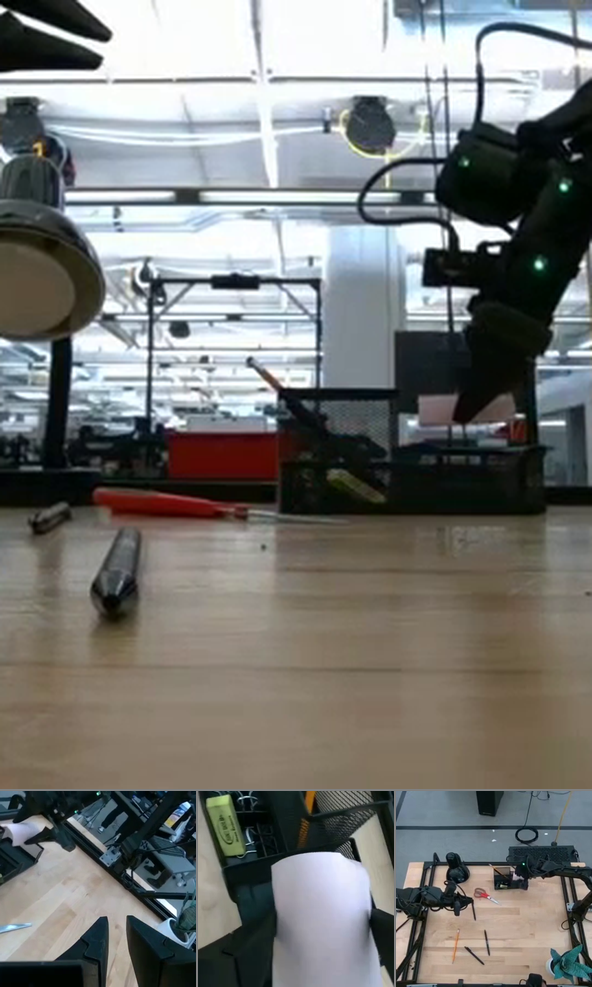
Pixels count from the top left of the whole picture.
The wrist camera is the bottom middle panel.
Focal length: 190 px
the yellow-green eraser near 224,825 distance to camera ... 6.2 inches
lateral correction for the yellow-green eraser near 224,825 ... left
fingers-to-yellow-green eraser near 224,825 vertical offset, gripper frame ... up by 1.8 inches
